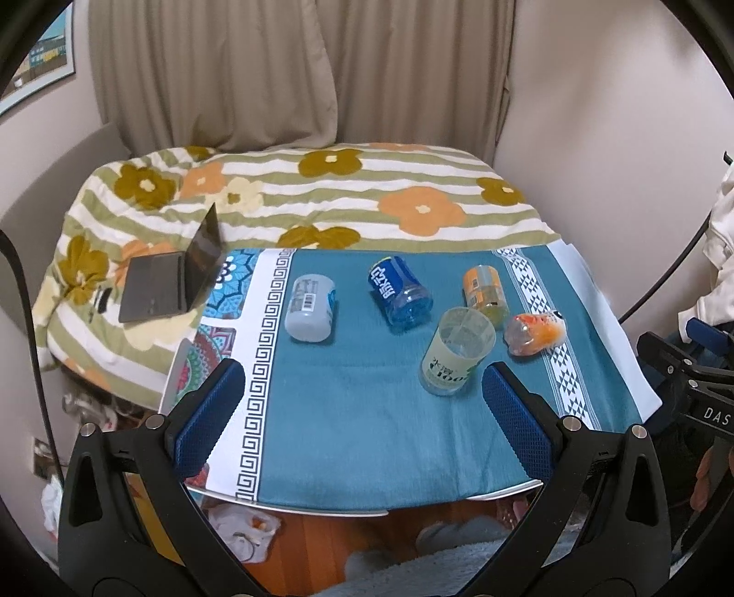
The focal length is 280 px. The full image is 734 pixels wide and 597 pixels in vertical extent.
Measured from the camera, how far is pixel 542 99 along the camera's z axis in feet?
2.838

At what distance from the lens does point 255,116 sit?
1.145 meters

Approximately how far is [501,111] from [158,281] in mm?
1655

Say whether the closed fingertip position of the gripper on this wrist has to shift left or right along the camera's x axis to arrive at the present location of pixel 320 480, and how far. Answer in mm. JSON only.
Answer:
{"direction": "left", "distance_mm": 48}

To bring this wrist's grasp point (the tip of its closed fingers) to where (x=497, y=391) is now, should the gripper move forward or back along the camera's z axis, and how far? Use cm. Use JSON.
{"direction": "back", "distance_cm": 3.4}

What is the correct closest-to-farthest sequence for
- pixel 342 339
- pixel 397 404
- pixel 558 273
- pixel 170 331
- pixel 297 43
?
pixel 397 404, pixel 342 339, pixel 558 273, pixel 170 331, pixel 297 43

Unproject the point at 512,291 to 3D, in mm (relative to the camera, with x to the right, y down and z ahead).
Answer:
(252, 18, 440)

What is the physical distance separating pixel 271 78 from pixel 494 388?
1.397m

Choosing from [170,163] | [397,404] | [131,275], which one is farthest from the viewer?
[170,163]

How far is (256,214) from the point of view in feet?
2.884

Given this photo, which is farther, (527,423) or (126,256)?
(126,256)

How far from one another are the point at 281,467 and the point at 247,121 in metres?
1.426

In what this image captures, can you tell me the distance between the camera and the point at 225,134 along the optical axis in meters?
1.264

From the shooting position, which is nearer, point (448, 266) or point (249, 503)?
point (249, 503)

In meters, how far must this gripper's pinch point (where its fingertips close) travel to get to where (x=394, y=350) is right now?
0.243

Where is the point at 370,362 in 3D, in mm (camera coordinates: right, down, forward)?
(7, 104, 352)

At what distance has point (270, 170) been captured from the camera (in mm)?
1037

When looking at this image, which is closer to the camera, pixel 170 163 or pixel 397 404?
pixel 397 404

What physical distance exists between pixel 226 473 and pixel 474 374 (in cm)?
33.2

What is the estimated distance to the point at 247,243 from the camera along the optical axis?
0.776 m

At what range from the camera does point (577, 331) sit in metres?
0.380

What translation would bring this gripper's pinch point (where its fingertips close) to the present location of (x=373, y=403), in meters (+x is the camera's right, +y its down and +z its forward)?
(0.009, 0.111, 0.184)

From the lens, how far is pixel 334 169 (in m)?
1.035

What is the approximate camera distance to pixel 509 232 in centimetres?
81.1

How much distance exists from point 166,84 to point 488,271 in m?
1.576

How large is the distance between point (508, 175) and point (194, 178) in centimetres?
151.5

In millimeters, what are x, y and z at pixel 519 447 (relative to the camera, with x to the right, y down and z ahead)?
(53, 57, 74)
